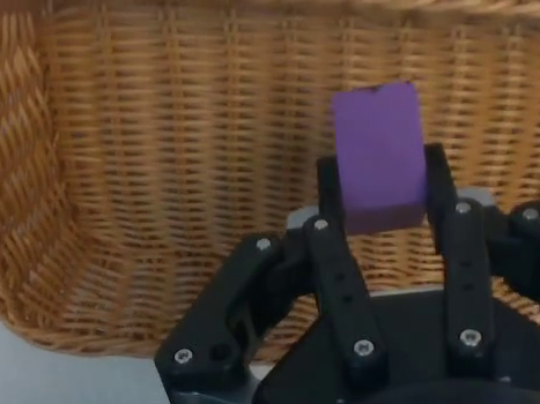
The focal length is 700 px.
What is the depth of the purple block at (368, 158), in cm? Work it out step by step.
True span ≈ 2.4 cm
Edges: (337, 163), (424, 152)
Apparent span = sqrt((424 - 337)^2 + (163 - 152)^2) = 88 px
Depth = focal length * true span / apparent span = 700 * 2.4 / 88 = 19.1 cm
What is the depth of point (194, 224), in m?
0.360
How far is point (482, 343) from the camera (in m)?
0.131
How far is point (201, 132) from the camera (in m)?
0.331
